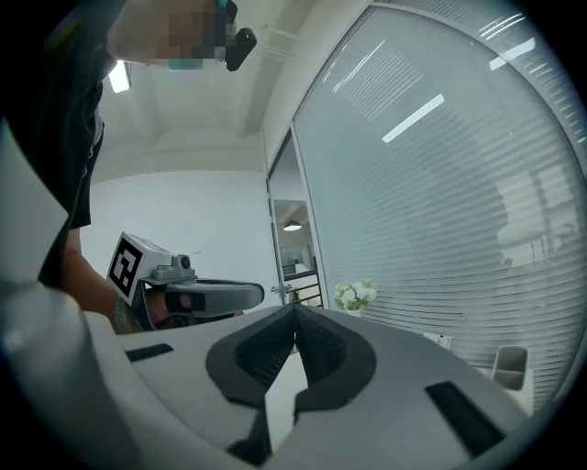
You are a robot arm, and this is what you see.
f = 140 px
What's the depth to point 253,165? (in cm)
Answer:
194.9
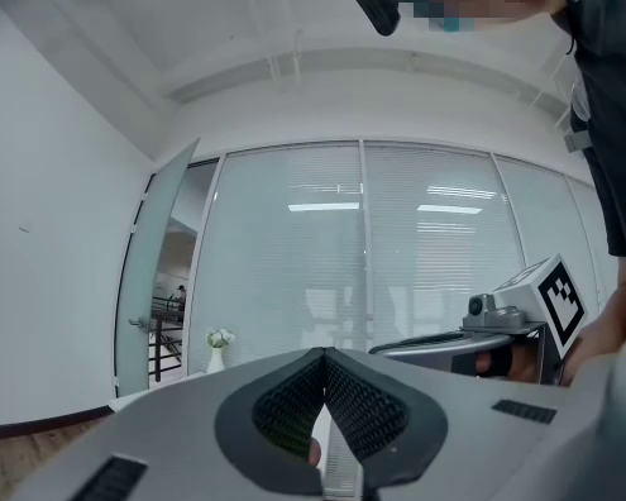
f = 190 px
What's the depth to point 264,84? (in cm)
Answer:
171.9
